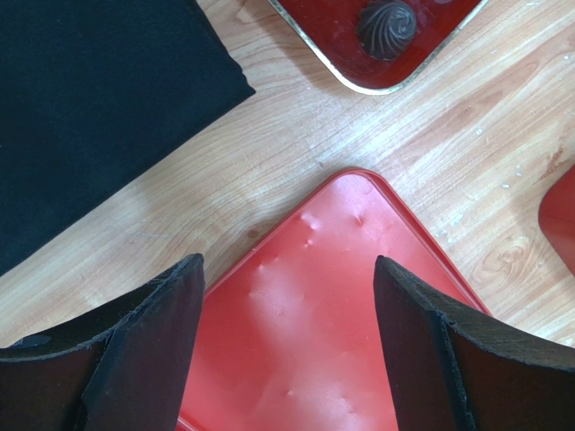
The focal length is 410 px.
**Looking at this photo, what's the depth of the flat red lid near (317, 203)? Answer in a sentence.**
It's 227 millimeters away.

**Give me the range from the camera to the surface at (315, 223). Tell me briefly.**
Roughly 230 millimeters from the viewpoint.

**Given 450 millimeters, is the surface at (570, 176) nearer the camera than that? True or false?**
true

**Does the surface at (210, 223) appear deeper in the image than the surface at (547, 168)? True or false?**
false

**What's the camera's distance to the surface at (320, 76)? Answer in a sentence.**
The surface at (320, 76) sits about 213 millimeters away.

